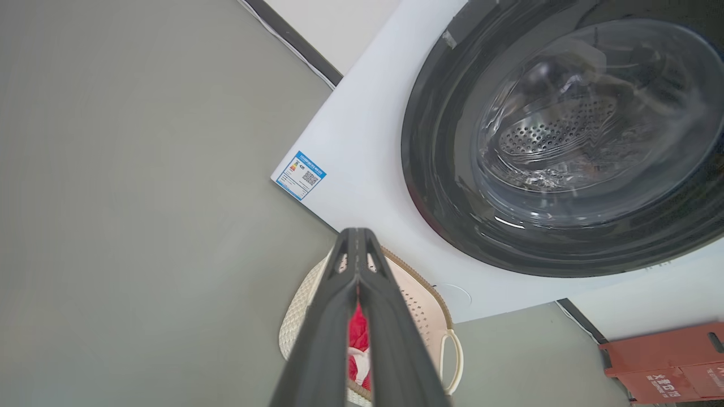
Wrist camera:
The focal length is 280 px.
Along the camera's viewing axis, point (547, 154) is 42.8 centimeters out.
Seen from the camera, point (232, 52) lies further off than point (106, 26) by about 19.5 centimeters.
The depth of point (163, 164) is 49.4 centimeters.
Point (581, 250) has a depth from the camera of 45.6 centimeters.
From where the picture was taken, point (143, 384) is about 33.5 centimeters away.
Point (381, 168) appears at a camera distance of 48.9 centimeters.
